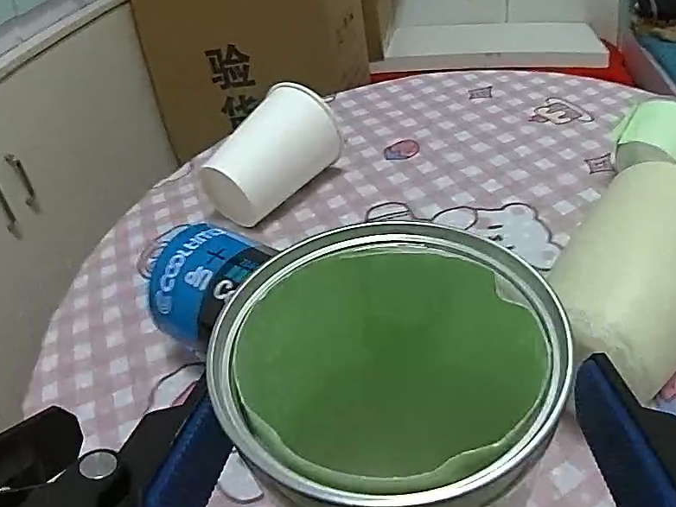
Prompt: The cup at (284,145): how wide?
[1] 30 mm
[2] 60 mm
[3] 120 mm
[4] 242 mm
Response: [2] 60 mm

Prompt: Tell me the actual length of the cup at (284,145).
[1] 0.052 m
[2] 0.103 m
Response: [2] 0.103 m

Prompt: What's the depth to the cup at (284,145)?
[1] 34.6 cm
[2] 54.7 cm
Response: [1] 34.6 cm

